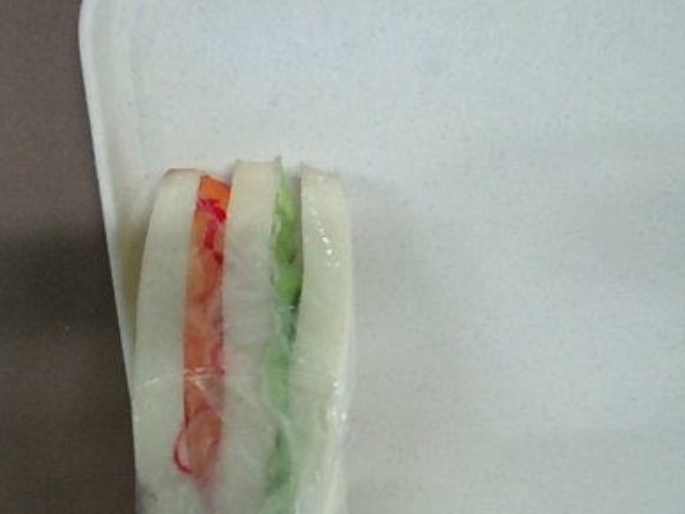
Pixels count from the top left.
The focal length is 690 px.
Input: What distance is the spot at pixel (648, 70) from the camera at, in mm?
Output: Approx. 204 mm.
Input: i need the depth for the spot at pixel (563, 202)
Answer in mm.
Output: Approx. 206 mm.
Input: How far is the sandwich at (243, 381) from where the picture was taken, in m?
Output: Approx. 0.131 m.
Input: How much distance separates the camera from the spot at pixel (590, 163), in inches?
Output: Approx. 8.1 in.
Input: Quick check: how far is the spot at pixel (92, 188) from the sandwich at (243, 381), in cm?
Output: Approx. 9.4 cm.
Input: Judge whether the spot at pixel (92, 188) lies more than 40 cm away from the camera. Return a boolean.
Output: False
